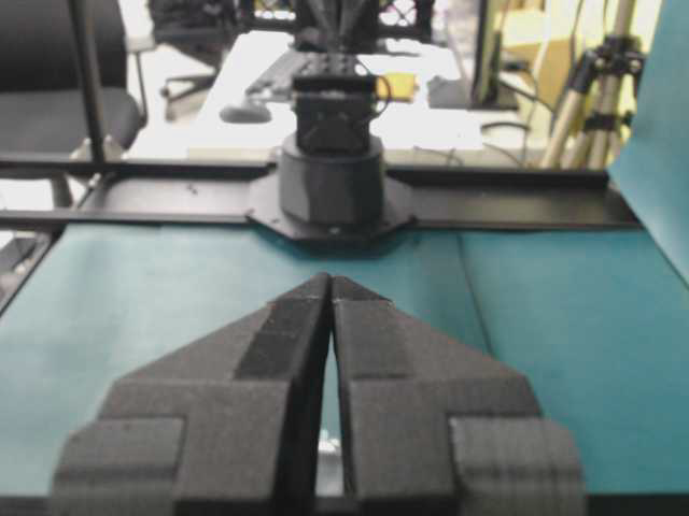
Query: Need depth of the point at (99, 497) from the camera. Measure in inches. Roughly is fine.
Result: ~3 inches
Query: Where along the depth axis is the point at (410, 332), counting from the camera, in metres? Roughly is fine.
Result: ~0.11 metres
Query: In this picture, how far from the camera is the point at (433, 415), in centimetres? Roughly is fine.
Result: ~8 centimetres
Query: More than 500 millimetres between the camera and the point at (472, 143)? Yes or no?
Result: yes
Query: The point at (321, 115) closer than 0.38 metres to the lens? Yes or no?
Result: no
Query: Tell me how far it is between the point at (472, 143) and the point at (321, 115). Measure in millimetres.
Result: ~510 millimetres
